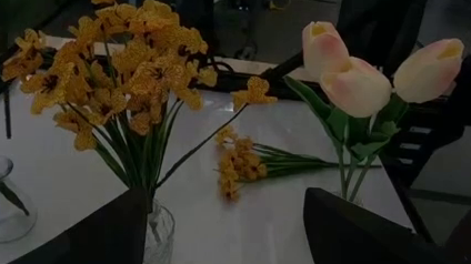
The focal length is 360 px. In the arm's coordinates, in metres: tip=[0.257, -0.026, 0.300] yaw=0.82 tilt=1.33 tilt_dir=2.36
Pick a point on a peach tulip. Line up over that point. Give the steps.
Peach tulip: at (428, 72)
Spot straight below the gripper: below the image
Gap right in the image ≈ 0.133 m
Gap up in the image ≈ 0.129 m
Image right, in the arm's axes = (cos(yaw), sin(yaw)) = (cos(0.82), sin(0.82)) = (0.682, 0.731)
Image up, in the arm's axes = (-sin(yaw), cos(yaw)) = (-0.731, 0.682)
Move = gap right × image right + gap up × image up = 0.133 × (0.682, 0.731) + 0.129 × (-0.731, 0.682) = (-0.004, 0.185) m
Goal = tip + move = (0.257, -0.026) + (-0.004, 0.185) = (0.253, 0.159) m
Distance to move = √((-0.004)² + 0.185²) = 0.185 m
Lined up before moving (within 0.02 m)? 0.185 ≥ 0.02, so no
